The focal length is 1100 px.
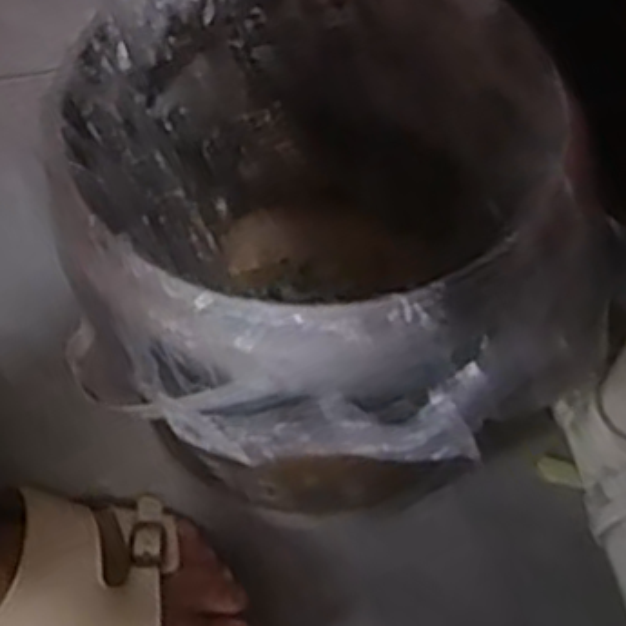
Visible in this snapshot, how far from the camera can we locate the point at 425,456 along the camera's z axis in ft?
1.610

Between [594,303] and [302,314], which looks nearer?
[302,314]

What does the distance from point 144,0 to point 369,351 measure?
0.246 metres

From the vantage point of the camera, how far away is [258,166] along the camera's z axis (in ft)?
2.444

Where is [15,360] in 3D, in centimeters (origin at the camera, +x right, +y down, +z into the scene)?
(-20.9, 3.3, 77.5)

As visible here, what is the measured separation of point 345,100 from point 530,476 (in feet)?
0.873

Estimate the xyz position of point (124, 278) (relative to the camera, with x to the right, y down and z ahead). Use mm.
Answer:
(-85, -16, 495)

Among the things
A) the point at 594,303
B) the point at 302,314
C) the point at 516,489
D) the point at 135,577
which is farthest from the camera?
the point at 516,489

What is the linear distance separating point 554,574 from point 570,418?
9.2 centimetres

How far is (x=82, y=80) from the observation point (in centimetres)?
55.0

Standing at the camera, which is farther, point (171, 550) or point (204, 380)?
point (171, 550)

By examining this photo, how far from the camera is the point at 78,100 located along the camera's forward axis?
1.798ft

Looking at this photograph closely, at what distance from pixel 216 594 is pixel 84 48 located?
1.017ft

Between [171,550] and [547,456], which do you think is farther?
[547,456]

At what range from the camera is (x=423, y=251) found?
0.748 m

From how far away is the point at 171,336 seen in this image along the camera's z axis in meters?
0.498

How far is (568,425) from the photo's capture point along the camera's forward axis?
0.700m

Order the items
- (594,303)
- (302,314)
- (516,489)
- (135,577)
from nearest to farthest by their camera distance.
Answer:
(302,314) → (594,303) → (135,577) → (516,489)

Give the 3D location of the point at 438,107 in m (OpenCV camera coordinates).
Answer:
(0.078, -0.128, 0.682)

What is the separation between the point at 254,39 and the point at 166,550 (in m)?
0.305

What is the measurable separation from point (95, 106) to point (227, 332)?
0.494 ft

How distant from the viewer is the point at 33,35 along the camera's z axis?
944 millimetres

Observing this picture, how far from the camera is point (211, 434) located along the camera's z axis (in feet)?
1.688
